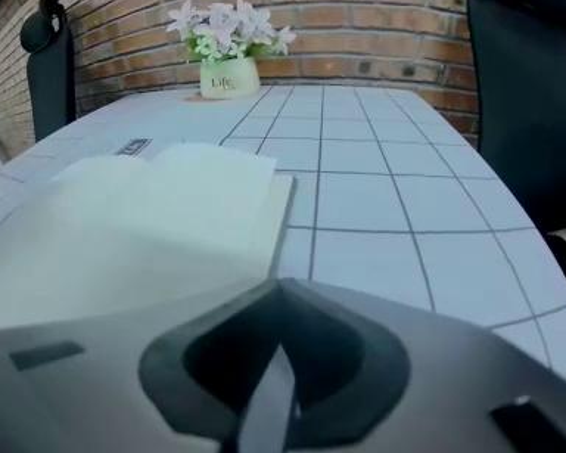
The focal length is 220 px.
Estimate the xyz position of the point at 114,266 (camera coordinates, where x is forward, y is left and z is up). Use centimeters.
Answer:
(13.0, 11.1, -3.2)

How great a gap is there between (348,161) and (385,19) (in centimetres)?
43.2

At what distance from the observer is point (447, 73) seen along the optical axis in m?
0.38

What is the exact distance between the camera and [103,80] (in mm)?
538

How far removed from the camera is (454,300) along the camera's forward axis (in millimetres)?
108

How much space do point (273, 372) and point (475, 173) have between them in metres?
0.24

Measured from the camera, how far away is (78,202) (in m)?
0.17

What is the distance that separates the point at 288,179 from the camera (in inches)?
7.25

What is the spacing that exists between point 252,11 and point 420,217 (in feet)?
1.35

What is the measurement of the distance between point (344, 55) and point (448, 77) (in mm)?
273

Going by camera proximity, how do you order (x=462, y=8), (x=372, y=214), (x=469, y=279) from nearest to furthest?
(x=469, y=279) < (x=372, y=214) < (x=462, y=8)

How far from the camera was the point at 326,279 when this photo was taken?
12.7cm

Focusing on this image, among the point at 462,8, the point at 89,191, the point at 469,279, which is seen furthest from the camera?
the point at 462,8

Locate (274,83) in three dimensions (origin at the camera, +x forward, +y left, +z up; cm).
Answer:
(48.6, 2.0, 36.2)

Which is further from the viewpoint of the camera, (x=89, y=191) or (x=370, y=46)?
(x=370, y=46)

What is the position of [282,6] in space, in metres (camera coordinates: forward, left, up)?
(0.342, 0.000, 0.487)

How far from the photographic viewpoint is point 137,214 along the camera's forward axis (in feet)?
0.52

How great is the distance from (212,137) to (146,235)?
0.17 metres

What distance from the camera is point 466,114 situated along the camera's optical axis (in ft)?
1.43

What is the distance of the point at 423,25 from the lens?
0.31m

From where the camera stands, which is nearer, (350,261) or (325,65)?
(350,261)

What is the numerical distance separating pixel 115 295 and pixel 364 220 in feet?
0.55

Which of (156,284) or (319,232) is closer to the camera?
(156,284)
